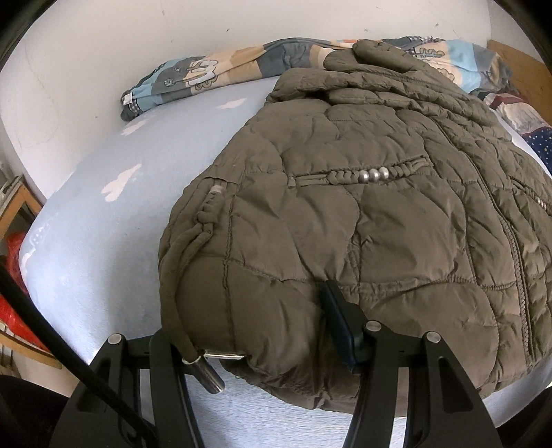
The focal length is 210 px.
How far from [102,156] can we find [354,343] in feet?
2.204

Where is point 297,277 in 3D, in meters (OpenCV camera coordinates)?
(0.012, 0.025, 0.109)

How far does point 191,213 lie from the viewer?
128mm

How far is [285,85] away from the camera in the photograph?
266mm

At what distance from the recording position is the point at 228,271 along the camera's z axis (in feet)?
0.333

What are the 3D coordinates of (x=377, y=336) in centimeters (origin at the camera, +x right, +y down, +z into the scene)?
(3.9, 4.1, 6.7)

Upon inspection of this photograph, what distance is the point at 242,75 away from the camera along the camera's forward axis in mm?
574

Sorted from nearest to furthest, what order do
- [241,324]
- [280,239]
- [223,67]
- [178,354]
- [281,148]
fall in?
[178,354] → [241,324] → [280,239] → [281,148] → [223,67]

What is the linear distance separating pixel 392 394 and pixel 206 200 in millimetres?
141

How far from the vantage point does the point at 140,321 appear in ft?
0.439

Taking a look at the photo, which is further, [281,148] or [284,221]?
[281,148]

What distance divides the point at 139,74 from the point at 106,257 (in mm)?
1033

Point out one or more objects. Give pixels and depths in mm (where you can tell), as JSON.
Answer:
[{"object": "white wall", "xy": [104, 69]}, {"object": "patchwork quilt", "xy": [193, 76], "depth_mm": 576}, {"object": "olive quilted puffer jacket", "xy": [345, 224], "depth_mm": 130}]

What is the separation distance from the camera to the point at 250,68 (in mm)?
551

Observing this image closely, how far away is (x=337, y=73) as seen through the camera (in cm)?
24.4

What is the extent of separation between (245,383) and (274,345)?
0.057 m

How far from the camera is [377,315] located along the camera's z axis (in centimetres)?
9.9

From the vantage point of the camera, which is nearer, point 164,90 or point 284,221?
point 284,221
